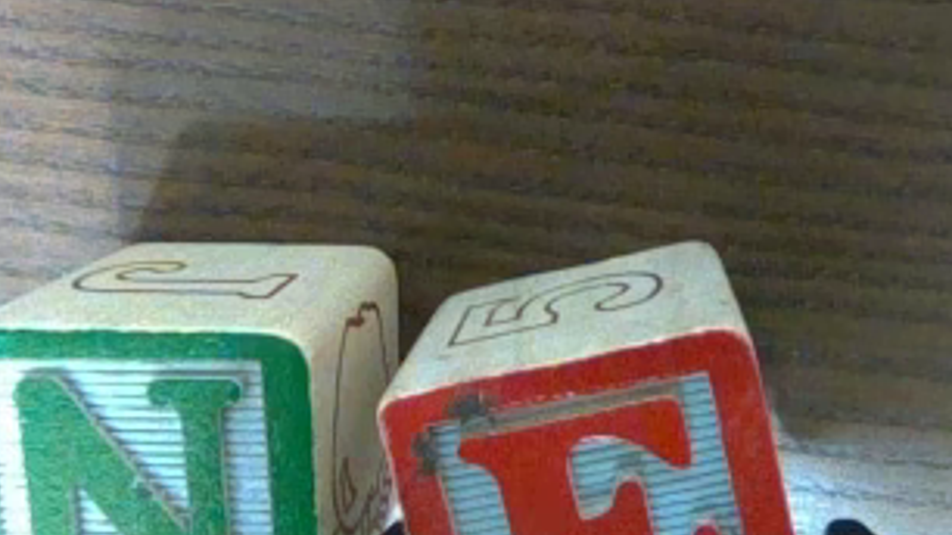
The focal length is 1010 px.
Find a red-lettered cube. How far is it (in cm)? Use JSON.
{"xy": [580, 437], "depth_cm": 8.0}
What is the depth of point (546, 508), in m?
0.080
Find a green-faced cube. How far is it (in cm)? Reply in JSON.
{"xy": [163, 390], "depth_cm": 7.9}
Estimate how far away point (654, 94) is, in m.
0.104
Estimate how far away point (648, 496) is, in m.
0.080
